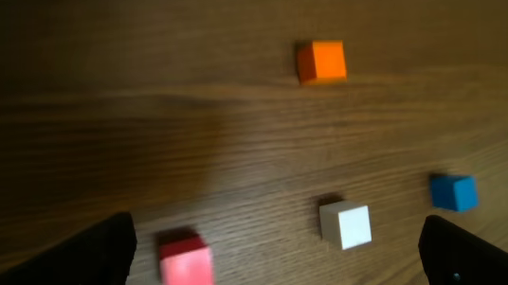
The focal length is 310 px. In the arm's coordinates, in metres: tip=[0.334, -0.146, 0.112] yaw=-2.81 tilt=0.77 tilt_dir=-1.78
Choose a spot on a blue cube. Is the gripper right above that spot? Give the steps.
Blue cube: at (452, 188)
Spot straight below the gripper: (205, 199)
Gap right in the image: about 0.204 m
Gap up in the image: about 0.009 m
Image right, in the arm's axes = (cos(yaw), sin(yaw)) = (cos(-2.81), sin(-2.81)) = (-0.946, -0.326)
Image up, in the arm's axes = (-sin(yaw), cos(yaw)) = (0.326, -0.946)
Move = gap right * image right + gap up * image up = 0.204 * (-0.946, -0.326) + 0.009 * (0.326, -0.946) = (-0.190, -0.075) m
Target = tip + move = (0.334, -0.146) + (-0.190, -0.075) = (0.144, -0.221) m
Distance to move = sqrt((-0.190)^2 + (-0.075)^2) = 0.204 m
Lined up (within 0.02 m)? 0.204 >= 0.02, so no
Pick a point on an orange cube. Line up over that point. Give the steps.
Orange cube: at (321, 62)
Spot straight below the gripper: (205, 199)
Gap right in the image: about 0.072 m
Gap up in the image: about 0.098 m
Image right, in the arm's axes = (cos(yaw), sin(yaw)) = (cos(-2.81), sin(-2.81)) = (-0.946, -0.326)
Image up, in the arm's axes = (-sin(yaw), cos(yaw)) = (0.326, -0.946)
Move = gap right * image right + gap up * image up = 0.072 * (-0.946, -0.326) + 0.098 * (0.326, -0.946) = (-0.036, -0.116) m
Target = tip + move = (0.334, -0.146) + (-0.036, -0.116) = (0.298, -0.262) m
Distance to move = sqrt((-0.036)^2 + (-0.116)^2) = 0.121 m
Already lined up (within 0.02 m)? 0.121 >= 0.02, so no
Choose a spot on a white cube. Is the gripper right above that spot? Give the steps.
White cube: at (344, 215)
Spot straight below the gripper: (205, 199)
Gap right in the image: about 0.094 m
Gap up in the image: about -0.009 m
Image right, in the arm's axes = (cos(yaw), sin(yaw)) = (cos(-2.81), sin(-2.81)) = (-0.946, -0.326)
Image up, in the arm's axes = (-sin(yaw), cos(yaw)) = (0.326, -0.946)
Move = gap right * image right + gap up * image up = 0.094 * (-0.946, -0.326) + (-0.009) * (0.326, -0.946) = (-0.092, -0.022) m
Target = tip + move = (0.334, -0.146) + (-0.092, -0.022) = (0.242, -0.168) m
Distance to move = sqrt((-0.092)^2 + (-0.022)^2) = 0.095 m
Lined up (within 0.02 m)? 0.095 >= 0.02, so no
